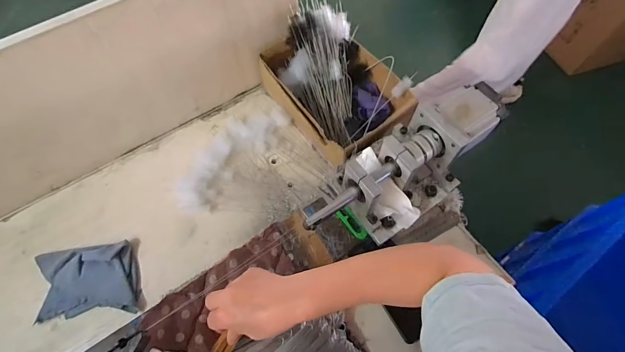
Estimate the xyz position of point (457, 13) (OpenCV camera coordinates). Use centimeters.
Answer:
(84.2, -94.3, 188.9)

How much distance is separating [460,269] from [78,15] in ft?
1.907

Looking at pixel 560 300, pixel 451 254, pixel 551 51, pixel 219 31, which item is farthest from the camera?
pixel 551 51

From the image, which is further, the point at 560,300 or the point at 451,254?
the point at 560,300

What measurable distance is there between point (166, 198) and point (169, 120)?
0.178 meters

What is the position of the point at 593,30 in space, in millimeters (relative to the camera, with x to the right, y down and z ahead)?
(1306, -678, 1515)

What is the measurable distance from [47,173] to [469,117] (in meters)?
0.758

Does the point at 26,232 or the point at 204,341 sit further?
the point at 26,232

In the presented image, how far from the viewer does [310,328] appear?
0.468m

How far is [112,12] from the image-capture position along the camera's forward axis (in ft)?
1.522

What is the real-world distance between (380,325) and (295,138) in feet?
1.240

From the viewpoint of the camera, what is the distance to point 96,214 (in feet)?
1.980

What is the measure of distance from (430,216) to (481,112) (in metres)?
0.205

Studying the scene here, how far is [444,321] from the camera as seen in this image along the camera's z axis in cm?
30.4

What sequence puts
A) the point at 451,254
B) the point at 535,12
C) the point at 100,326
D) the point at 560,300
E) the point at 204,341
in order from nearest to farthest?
the point at 451,254 < the point at 204,341 < the point at 100,326 < the point at 560,300 < the point at 535,12

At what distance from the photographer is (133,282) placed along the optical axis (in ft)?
1.774

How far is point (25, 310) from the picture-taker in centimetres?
54.5

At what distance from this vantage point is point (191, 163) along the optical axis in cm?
62.1

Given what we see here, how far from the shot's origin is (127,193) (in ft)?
2.012

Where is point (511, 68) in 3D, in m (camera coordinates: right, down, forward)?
(0.639, -0.344, 1.044)

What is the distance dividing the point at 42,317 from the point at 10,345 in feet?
0.231

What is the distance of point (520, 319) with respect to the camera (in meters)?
0.265

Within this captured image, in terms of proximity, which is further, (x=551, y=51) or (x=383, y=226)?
(x=551, y=51)
